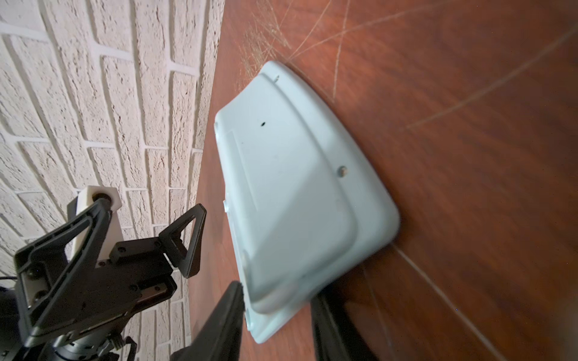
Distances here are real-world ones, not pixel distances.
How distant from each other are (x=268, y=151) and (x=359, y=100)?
0.157 feet

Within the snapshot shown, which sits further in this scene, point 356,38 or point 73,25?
point 73,25

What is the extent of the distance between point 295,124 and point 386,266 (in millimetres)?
62

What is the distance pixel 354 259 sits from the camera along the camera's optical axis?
6.7cm

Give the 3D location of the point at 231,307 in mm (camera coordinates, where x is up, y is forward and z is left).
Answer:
(-45, 75, 18)

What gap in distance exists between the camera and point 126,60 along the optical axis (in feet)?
1.042

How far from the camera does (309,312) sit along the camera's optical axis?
0.102 metres

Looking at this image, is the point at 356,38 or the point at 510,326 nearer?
the point at 510,326

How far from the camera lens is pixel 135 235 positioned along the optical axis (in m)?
0.618

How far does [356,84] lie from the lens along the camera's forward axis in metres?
0.076

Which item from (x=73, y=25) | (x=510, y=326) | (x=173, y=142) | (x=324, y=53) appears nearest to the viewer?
(x=510, y=326)

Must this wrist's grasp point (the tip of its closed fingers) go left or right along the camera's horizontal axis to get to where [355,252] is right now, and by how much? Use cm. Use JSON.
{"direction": "right", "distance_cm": 2.4}

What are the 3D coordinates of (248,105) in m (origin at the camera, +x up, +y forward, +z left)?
(0.042, 0.127, 0.019)

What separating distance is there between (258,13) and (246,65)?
0.039 metres

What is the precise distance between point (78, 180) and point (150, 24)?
34.6 cm

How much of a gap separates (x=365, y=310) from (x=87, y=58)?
447mm

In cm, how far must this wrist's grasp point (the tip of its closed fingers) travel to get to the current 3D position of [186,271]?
22.0

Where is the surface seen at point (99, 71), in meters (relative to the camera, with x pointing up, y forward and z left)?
(0.154, 0.316, 0.281)

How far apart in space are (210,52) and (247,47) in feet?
0.644

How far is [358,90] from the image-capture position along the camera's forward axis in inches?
2.97

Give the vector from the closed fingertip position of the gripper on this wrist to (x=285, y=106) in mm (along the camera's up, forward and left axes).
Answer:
(83, 5, -3)

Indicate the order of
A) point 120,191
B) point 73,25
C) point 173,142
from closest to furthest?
1. point 73,25
2. point 173,142
3. point 120,191

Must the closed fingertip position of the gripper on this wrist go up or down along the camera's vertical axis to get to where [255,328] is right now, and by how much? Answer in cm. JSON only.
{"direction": "down", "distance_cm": 2.6}

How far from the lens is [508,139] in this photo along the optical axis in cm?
4.2

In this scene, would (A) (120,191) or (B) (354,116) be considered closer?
(B) (354,116)

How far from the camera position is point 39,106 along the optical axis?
0.320 m

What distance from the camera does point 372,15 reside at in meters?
0.069
